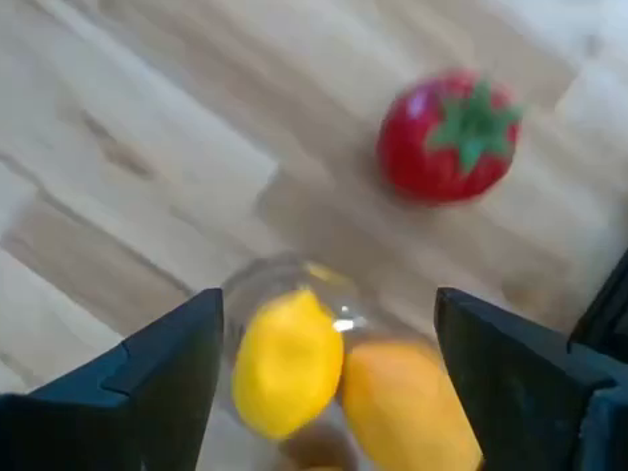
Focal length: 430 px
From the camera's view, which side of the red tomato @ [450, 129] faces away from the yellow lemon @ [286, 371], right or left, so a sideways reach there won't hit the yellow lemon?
right
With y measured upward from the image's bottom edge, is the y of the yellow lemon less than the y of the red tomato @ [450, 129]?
yes
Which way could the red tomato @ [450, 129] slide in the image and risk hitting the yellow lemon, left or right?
left
